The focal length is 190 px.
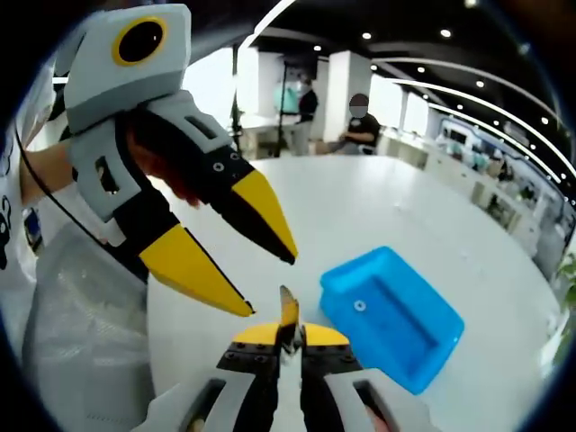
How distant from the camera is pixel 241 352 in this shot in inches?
2.75

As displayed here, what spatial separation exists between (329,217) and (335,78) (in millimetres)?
3582

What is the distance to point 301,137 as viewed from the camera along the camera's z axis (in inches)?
76.59

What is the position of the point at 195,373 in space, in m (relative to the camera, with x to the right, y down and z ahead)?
(-0.104, 0.156, 0.148)

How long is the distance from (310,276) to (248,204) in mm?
205

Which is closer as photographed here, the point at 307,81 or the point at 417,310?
the point at 417,310

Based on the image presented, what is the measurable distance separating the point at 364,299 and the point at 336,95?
11.936 feet

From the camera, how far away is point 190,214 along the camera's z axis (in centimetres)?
38.4

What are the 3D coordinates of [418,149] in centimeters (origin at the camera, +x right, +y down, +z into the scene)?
(186.7, -118.0, 215.1)

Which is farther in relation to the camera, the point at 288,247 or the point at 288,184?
the point at 288,184

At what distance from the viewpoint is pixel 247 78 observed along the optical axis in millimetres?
2622

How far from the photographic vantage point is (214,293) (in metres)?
0.065

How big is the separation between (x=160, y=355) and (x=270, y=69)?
4.010m

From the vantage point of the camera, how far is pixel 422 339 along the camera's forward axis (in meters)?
0.182

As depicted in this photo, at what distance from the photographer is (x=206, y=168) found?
3.38 inches

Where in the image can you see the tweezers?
(288, 311)

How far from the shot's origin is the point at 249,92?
279.9 cm

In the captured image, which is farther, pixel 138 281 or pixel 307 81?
pixel 307 81
